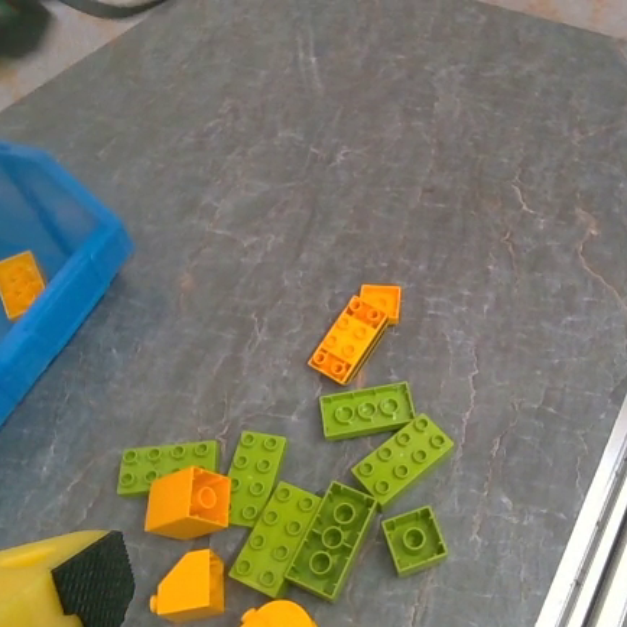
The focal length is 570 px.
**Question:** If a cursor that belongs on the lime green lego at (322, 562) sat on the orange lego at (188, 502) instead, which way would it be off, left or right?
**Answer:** Left.

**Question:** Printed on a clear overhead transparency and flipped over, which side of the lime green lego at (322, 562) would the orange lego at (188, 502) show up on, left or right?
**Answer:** Right.

